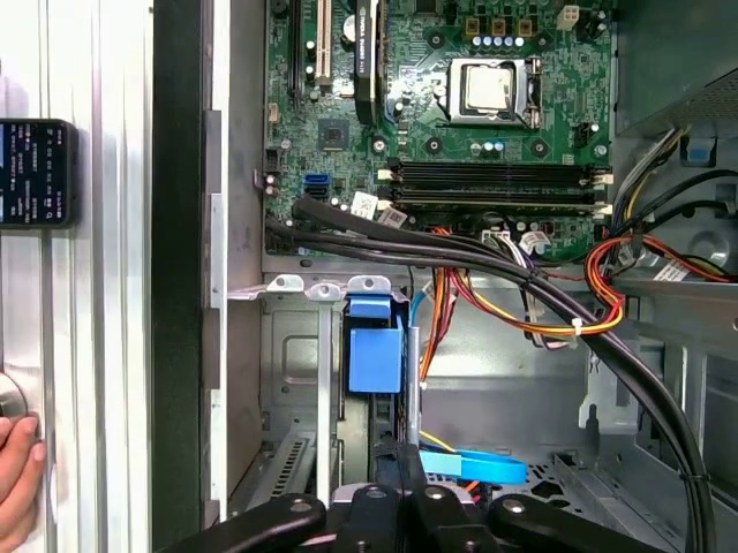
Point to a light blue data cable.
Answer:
(474,467)

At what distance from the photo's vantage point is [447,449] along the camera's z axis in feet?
0.761

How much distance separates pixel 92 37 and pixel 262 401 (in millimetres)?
303

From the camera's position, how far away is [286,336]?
13.38 inches

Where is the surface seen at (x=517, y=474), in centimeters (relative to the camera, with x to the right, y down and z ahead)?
(7.1, 9.3, 21.9)

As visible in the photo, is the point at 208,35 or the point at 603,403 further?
the point at 603,403

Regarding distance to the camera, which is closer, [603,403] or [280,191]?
[603,403]

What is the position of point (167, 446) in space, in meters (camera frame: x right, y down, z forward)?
(-0.076, 0.062, 0.171)

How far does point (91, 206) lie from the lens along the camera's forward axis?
343 millimetres

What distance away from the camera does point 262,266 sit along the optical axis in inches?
13.07

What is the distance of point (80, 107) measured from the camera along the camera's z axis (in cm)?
34.1

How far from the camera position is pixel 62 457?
35.0 centimetres

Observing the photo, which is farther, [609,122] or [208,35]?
[609,122]

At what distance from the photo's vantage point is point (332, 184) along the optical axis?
32.2 cm

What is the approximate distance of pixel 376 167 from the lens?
32.3cm

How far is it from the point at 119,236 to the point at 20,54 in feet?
0.510

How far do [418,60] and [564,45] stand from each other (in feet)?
0.343

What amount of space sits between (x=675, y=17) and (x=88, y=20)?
401 millimetres
